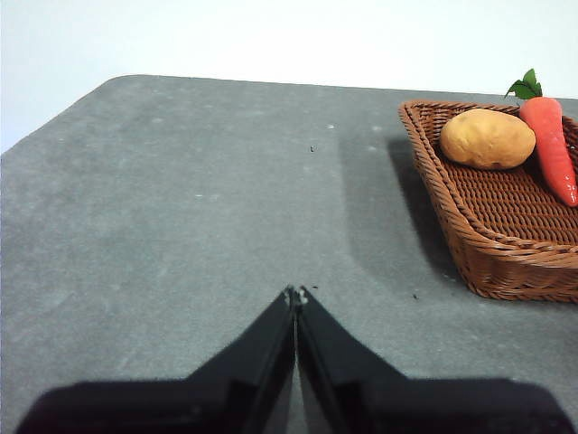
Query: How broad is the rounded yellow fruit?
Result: Just about 0.061 m.
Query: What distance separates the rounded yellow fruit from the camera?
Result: The depth is 0.420 m.
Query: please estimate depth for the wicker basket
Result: About 0.251 m from the camera.
